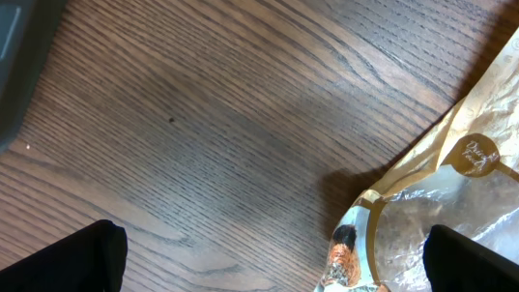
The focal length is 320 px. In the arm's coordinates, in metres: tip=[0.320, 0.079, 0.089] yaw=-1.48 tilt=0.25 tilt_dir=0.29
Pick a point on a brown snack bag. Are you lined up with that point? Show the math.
Brown snack bag: pixel (484, 180)
Going straight down, the gripper lands at: (279, 149)
Offset right in the picture ≈ 0.107 m
Offset up in the picture ≈ -0.006 m
Picture right, in the arm's axes = (cos(yaw), sin(yaw)) = (cos(-1.48), sin(-1.48)) = (0.091, -0.996)
Picture up, in the arm's axes = (-sin(yaw), cos(yaw)) = (0.996, 0.091)
Move = offset right × picture right + offset up × picture up = 0.107 × (0.091, -0.996) + (-0.006) × (0.996, 0.091) = (0.004, -0.107) m
Goal = tip + move = (0.320, 0.079) + (0.004, -0.107) = (0.324, -0.028) m
Distance to move = √(0.004² + (-0.107)²) = 0.107 m
Lined up (within 0.02 m)? 0.107 ≥ 0.02, so no
